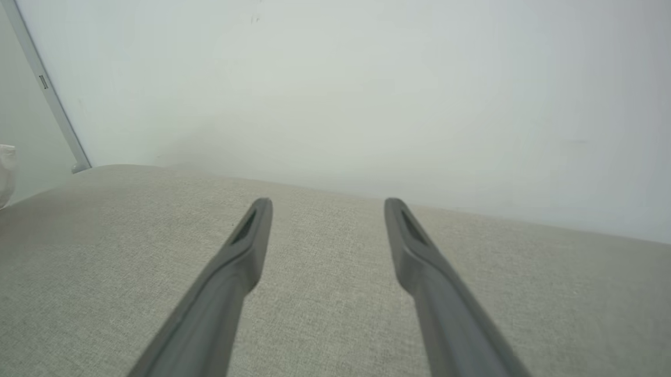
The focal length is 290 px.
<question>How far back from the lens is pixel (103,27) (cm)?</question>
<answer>about 62.2 centimetres</answer>
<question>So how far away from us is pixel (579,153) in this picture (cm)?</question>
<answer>about 46.5 centimetres</answer>
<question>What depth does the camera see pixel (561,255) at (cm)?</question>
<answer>about 32.9 centimetres</answer>
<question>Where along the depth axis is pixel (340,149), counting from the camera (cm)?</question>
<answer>about 59.1 centimetres</answer>
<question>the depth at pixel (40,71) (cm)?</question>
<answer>about 73.2 centimetres</answer>
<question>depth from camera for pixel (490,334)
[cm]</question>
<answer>about 6.2 centimetres</answer>
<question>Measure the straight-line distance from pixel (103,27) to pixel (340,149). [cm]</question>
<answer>about 62.4 centimetres</answer>
